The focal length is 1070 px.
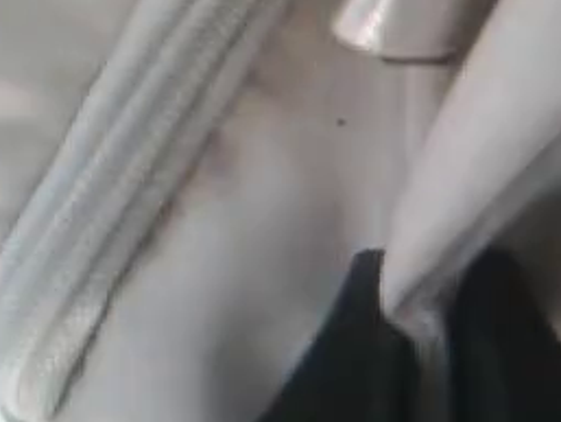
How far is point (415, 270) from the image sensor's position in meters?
0.111

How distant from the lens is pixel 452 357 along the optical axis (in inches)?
4.08

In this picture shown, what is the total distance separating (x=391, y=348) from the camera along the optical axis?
98mm

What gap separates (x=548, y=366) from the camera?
0.092m

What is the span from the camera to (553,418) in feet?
0.277

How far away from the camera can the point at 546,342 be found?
3.79 inches

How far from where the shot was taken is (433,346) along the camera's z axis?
107 mm
